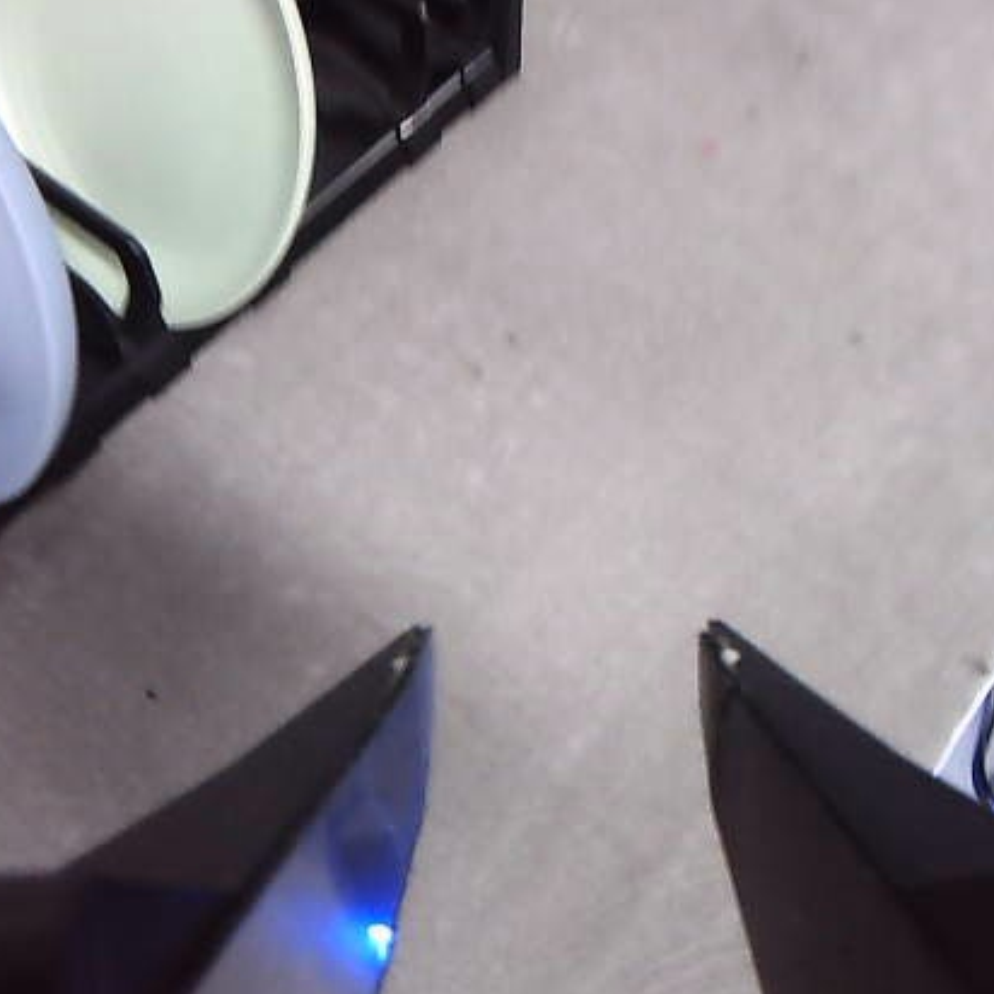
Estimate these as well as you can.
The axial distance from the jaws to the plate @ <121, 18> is 36.7 cm.
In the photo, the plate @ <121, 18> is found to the left of the gripper.
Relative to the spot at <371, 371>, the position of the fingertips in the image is lower.
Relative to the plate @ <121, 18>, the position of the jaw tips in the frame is lower.
